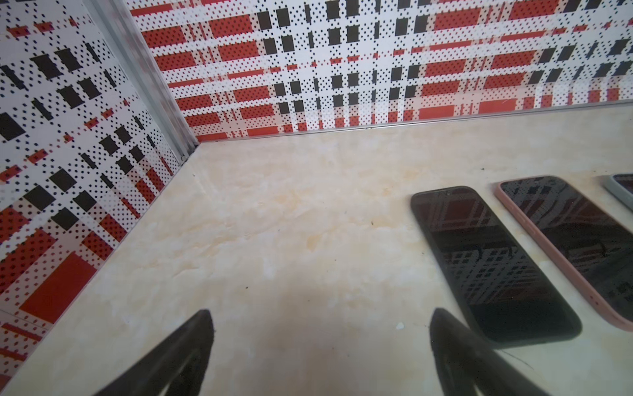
Given the gripper's current pointing direction, how far ahead of the fingertips is the black phone at (515, 308)? Use a full sentence.
Answer: The fingertips would draw level with the black phone at (515, 308) after a forward move of 5.2 centimetres.
Given the gripper's current pointing direction, how far ahead of the fingertips is the pink-edged phone at (583, 240)? Use a full sentence.
Answer: The fingertips would draw level with the pink-edged phone at (583, 240) after a forward move of 9.8 centimetres.
What direction, left or right, puts the gripper in line with the black phone at (515, 308)? Use a full sentence.
Answer: Aligning the TCP with the black phone at (515, 308) requires a shift to the right.
For alignment with the pink-edged phone at (583, 240), what lateral step should the arm take? Use a full sentence.
Answer: The left-right offset of the pink-edged phone at (583, 240) with respect to the end effector is 23.9 centimetres to the right.
